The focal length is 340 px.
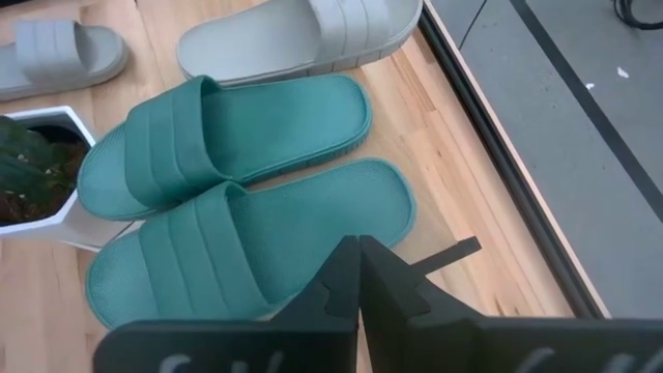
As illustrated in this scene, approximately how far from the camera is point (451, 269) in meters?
0.426

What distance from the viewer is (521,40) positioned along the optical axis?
1613 mm

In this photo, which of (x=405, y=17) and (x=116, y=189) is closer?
(x=116, y=189)

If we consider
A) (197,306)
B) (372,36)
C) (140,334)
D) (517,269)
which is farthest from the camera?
(517,269)

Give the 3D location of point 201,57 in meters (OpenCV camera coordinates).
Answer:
(-0.122, -0.125, 0.318)

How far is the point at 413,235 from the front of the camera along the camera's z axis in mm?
272

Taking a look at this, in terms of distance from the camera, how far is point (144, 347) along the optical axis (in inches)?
1.36

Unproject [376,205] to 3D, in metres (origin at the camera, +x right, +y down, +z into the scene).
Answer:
(0.039, 0.014, 0.270)

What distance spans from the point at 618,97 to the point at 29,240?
2080 millimetres

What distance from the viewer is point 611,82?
1531 mm

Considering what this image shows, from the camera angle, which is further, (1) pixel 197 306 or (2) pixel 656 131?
(2) pixel 656 131

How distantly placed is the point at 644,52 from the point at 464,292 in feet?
6.335

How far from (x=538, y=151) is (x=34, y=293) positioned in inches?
65.03

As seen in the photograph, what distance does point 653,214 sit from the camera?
1.333 meters

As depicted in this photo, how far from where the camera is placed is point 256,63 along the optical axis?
32.1cm

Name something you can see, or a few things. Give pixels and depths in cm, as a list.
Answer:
- teal slides [223, 140]: 29.1 cm

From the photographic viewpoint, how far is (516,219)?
44.5cm

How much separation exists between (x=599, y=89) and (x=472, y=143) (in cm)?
151.9
